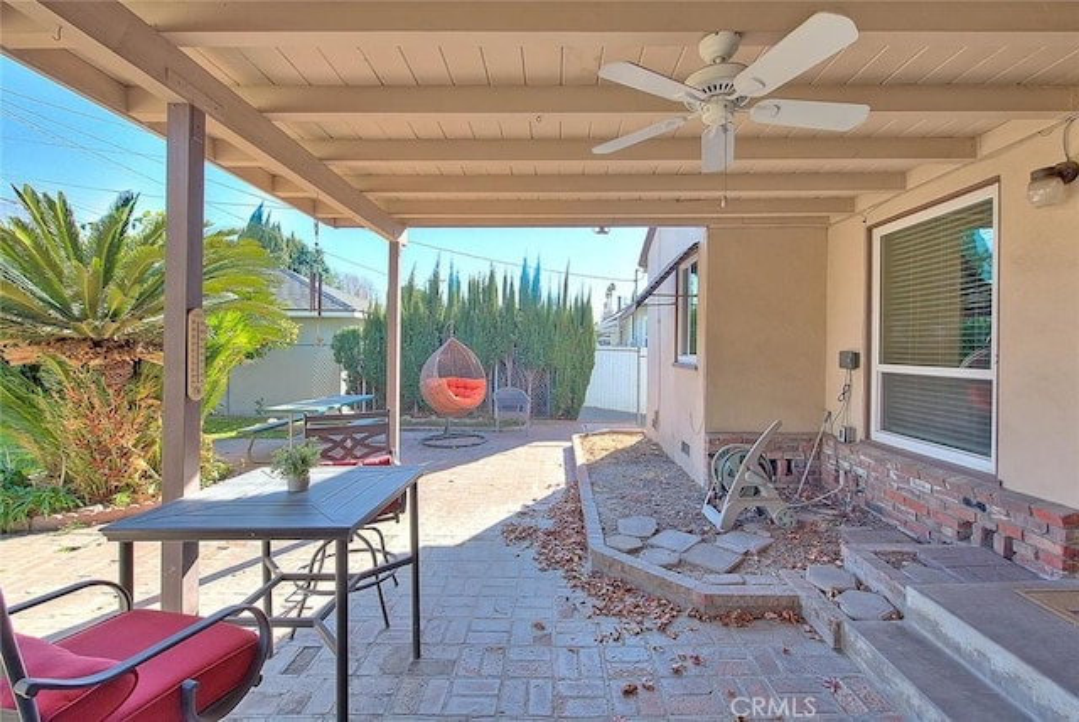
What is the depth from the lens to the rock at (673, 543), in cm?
402.7
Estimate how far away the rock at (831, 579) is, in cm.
329.0
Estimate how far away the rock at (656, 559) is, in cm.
370.1
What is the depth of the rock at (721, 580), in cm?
331.9
